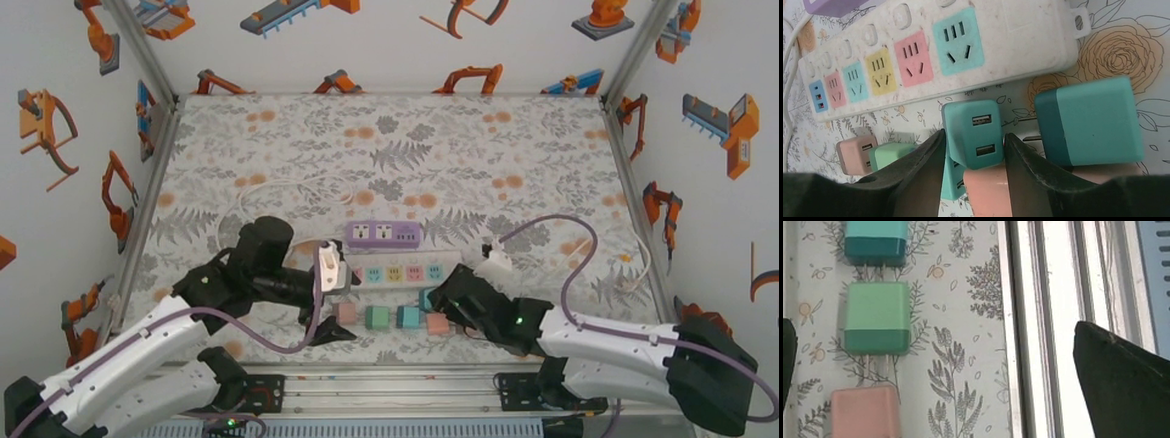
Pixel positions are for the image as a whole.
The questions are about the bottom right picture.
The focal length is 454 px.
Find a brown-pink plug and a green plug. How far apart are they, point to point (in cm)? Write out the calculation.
Brown-pink plug: at (867, 424), depth ≈ 27.1 cm
Green plug: at (878, 318), depth ≈ 28.7 cm
Difference in the image plane ≈ 6.3 cm
Depth difference = 28.7 - 27.1 = 1.6 cm
Total distance = √(difference in the image plane² + depth difference²) = √(6.3² + 1.6²) = 6.5 cm
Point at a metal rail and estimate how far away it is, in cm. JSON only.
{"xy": [1063, 283], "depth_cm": 32.1}
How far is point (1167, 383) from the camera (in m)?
0.091
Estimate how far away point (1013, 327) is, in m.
0.313
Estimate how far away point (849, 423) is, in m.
0.271
